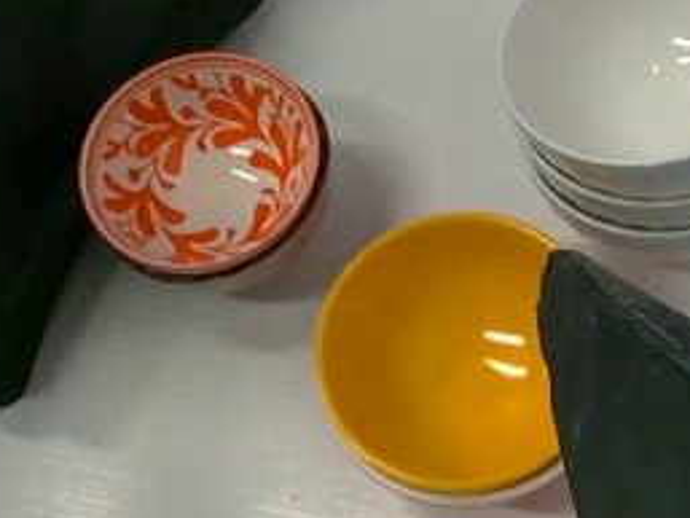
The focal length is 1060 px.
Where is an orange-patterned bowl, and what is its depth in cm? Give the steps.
Location: (208, 151)
Endpoints: (81, 155), (327, 178)
Size in the image = √((327 − 81)² + (178 − 155)²) = 247 px
Actual size ≈ 11.9 cm
Depth = focal length × actual size / size in the image = 1060 × 11.9 / 247 = 51.1 cm
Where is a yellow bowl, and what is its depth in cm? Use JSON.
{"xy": [433, 385], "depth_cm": 43.2}
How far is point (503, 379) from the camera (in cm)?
42.6
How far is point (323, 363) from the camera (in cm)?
41.3
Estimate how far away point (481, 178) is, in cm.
51.4
